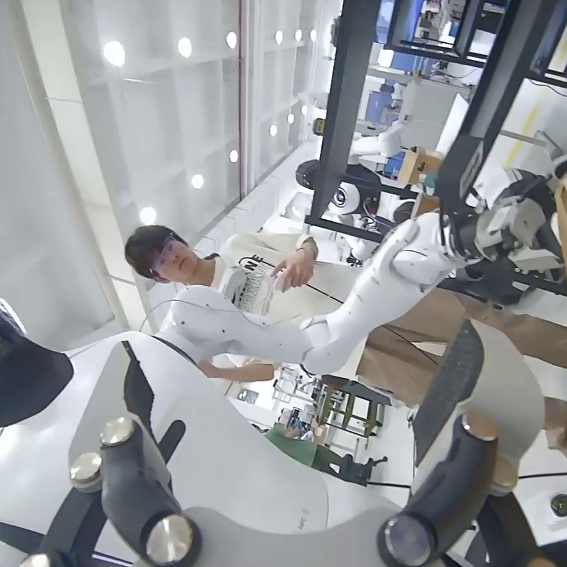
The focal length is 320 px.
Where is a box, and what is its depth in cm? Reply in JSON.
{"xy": [417, 163], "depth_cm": 155.4}
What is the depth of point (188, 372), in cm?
47.8
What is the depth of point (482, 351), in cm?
8.4
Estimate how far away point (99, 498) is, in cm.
7.4
